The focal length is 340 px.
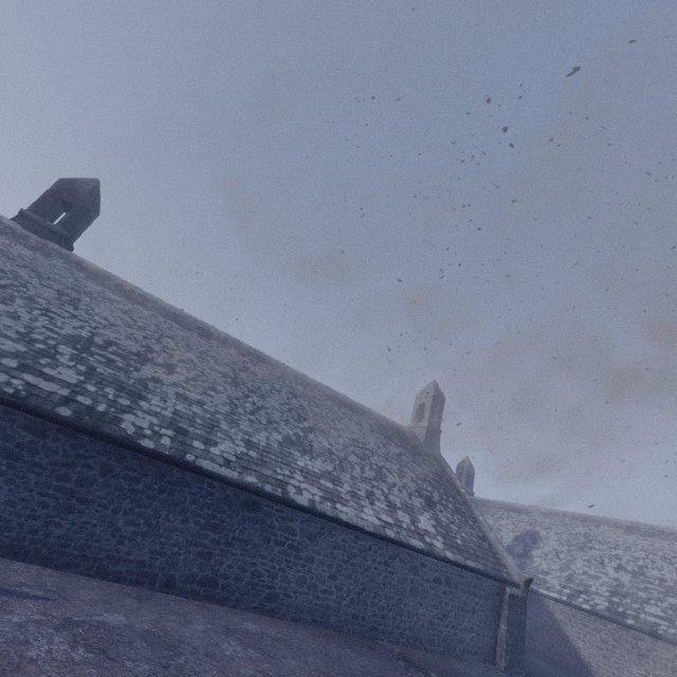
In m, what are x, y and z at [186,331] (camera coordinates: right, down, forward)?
(-6.95, -0.31, 15.50)

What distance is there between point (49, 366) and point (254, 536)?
7.30 metres

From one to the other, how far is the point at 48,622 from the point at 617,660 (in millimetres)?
24779

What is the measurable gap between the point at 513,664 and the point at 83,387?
58.4 feet

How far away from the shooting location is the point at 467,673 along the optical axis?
10.7 meters

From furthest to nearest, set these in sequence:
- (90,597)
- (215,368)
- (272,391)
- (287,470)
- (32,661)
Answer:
1. (272,391)
2. (215,368)
3. (287,470)
4. (90,597)
5. (32,661)

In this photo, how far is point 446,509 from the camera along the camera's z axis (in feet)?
52.3

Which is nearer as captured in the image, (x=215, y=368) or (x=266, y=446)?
(x=266, y=446)

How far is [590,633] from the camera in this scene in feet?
59.8

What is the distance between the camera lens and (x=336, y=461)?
44.7 ft

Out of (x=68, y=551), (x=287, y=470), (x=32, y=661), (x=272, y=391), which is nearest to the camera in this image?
(x=32, y=661)

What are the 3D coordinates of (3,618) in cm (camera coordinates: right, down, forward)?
(-513, 429, 519)

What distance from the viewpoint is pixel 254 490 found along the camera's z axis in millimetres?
9867

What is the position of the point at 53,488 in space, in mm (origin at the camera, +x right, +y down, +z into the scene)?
(-6583, 3456, 7816)

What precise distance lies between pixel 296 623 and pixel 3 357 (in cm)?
1056

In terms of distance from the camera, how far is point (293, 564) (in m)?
10.1

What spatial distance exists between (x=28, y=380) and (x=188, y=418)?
158 inches

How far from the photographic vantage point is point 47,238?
14445 millimetres

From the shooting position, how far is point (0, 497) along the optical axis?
24.1 feet

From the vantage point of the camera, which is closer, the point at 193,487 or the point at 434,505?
the point at 193,487

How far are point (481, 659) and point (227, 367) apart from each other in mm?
14902

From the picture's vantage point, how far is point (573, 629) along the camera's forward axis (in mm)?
18844
